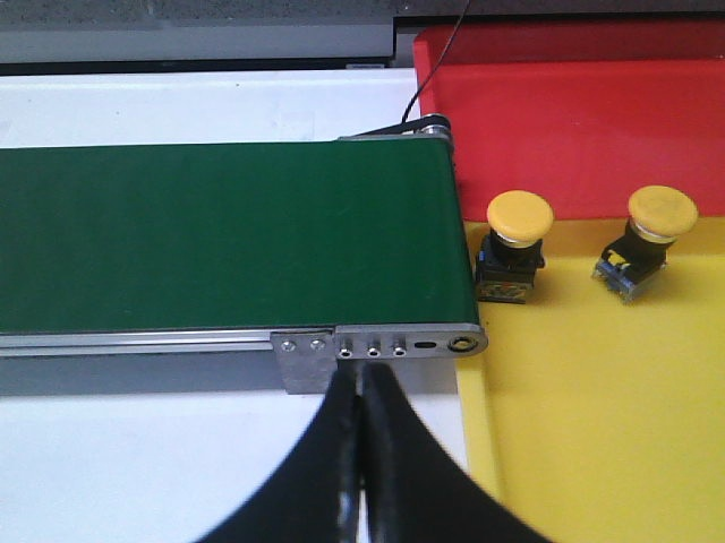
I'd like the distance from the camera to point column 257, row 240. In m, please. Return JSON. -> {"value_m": 0.33}
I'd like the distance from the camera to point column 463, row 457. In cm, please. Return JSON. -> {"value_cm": 32}
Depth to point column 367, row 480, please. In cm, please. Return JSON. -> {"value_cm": 9}
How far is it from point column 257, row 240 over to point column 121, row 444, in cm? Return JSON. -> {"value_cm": 14}
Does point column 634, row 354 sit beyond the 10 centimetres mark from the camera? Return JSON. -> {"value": true}
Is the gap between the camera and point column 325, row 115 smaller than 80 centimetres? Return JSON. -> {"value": true}
